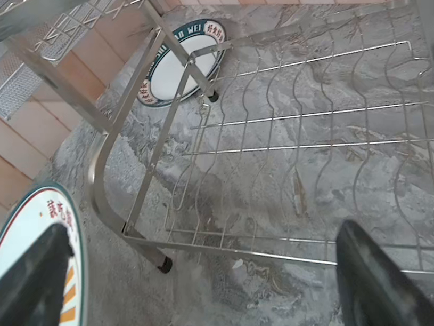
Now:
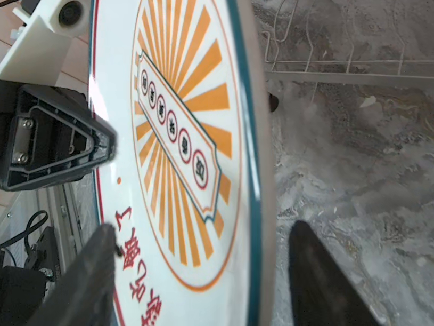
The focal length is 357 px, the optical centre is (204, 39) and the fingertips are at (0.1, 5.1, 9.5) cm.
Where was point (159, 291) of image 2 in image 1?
out of view
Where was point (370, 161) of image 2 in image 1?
[238, 316]
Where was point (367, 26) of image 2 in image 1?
[238, 200]
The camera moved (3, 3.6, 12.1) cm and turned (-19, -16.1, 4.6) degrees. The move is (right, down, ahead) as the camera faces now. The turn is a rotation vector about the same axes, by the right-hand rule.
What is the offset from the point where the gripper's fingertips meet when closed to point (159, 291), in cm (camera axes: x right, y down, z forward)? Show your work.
Match in image 1: out of view, so can't triangulate
Depth by eye ≈ 13.7 cm
Right of the camera ≈ -1.7 cm
Down from the camera ≈ 9.0 cm
Offset = (right, down, depth) - fingertips = (-1.7, 9.0, 13.7) - (0.1, 5.1, 9.5) = (-1.8, 3.9, 4.2) cm
Between the fingers? no
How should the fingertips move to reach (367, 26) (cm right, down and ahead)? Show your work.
Match in image 1: (238, 200)
Lens distortion: small, but non-square pixels can throw off triangulation
Depth by eye ≈ 31.2 cm
Right of the camera = (x - centre x) · depth / focal length = (367 - 204) · 31.2 / 357 = 14.2 cm
Down from the camera = (y - centre y) · depth / focal length = (26 - 39) · 31.2 / 357 = -1.1 cm
Offset = (right, down, depth) - fingertips = (14.2, -1.1, 31.2) - (0.1, 5.1, 9.5) = (14.1, -6.2, 21.7) cm
Between the fingers? no
